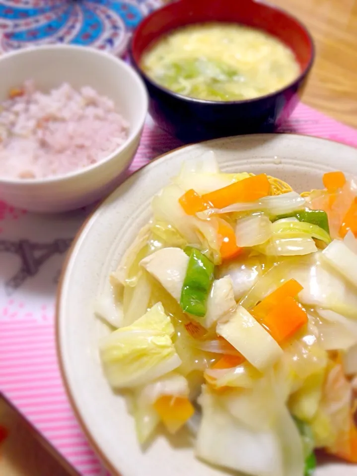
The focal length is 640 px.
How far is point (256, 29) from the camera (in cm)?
53.3
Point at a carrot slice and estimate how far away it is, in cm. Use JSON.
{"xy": [239, 191], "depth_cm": 36.7}
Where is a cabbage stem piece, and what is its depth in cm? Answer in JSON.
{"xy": [140, 350], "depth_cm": 32.7}
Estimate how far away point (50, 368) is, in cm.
37.1
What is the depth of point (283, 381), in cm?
32.3
